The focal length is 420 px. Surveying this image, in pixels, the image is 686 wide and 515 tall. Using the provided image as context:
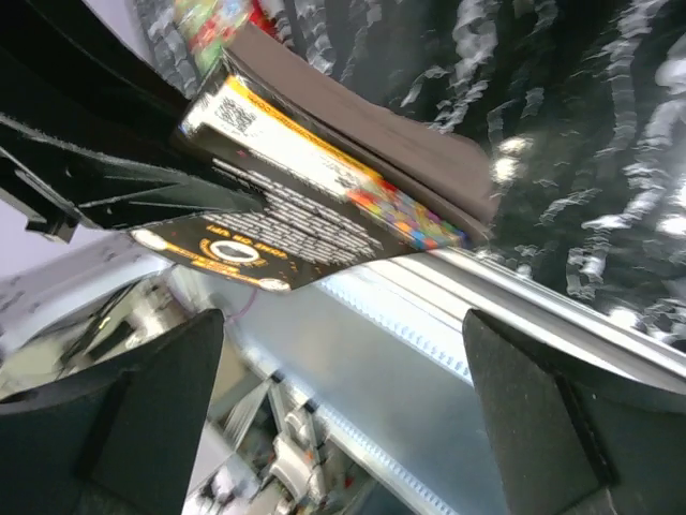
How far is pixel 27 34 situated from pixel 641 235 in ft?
1.126

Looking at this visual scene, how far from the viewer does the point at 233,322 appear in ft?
3.207

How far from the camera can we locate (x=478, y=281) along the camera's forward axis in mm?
402

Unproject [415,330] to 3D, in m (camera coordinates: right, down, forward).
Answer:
(0.081, 0.082, 0.503)

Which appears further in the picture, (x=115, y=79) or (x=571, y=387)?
(x=115, y=79)

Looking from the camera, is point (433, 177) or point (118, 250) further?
point (118, 250)

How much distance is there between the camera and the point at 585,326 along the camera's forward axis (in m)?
0.346

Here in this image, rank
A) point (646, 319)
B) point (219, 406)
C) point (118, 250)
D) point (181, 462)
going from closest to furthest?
point (181, 462), point (646, 319), point (118, 250), point (219, 406)

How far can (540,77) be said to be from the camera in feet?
0.901

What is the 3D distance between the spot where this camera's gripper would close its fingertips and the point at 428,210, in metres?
0.055

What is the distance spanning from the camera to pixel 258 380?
2611 mm

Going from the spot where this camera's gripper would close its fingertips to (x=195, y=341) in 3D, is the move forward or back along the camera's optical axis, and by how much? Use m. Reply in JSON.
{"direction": "back", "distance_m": 0.027}

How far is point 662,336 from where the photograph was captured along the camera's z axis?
0.303m

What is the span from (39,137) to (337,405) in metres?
0.727

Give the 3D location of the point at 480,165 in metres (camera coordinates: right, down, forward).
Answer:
(0.055, -0.039, 0.171)

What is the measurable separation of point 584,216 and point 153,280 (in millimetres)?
1317

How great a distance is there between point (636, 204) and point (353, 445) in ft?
2.354

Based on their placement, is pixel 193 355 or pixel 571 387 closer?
pixel 571 387

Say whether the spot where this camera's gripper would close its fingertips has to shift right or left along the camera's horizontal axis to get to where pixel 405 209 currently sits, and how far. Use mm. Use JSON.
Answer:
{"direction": "right", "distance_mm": 25}

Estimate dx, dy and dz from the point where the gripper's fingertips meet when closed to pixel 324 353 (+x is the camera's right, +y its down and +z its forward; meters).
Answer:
(-0.037, 0.136, 0.565)

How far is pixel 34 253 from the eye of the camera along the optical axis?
0.710 m

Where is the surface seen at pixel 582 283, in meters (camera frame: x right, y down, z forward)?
(0.184, 0.017, 0.327)

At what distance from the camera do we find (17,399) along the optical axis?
0.075m

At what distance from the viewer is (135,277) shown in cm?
49.2

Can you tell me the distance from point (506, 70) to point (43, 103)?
0.269 m

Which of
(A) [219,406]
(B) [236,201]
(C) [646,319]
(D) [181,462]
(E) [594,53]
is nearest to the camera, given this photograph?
(D) [181,462]

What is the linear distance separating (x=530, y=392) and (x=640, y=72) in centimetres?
23.5
